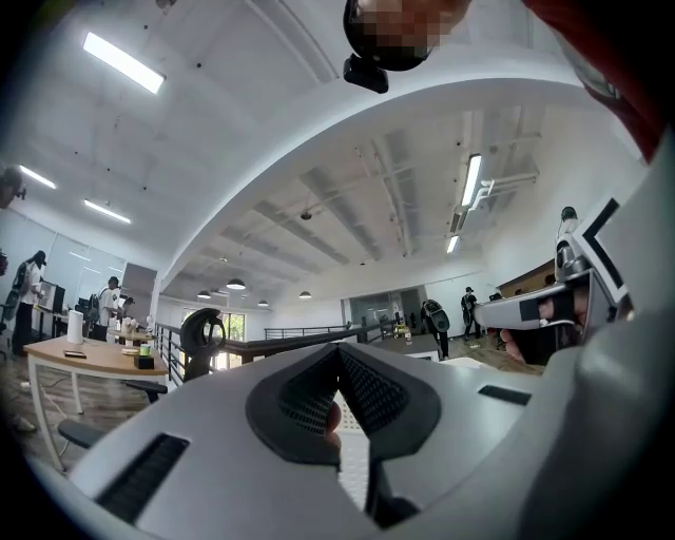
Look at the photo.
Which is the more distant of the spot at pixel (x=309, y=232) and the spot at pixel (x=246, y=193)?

The spot at pixel (x=309, y=232) is farther.

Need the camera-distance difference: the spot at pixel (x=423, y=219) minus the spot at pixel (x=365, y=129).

Depth difference is 3.30 m.

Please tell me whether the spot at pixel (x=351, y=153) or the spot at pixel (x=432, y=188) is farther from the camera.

It would be the spot at pixel (x=432, y=188).

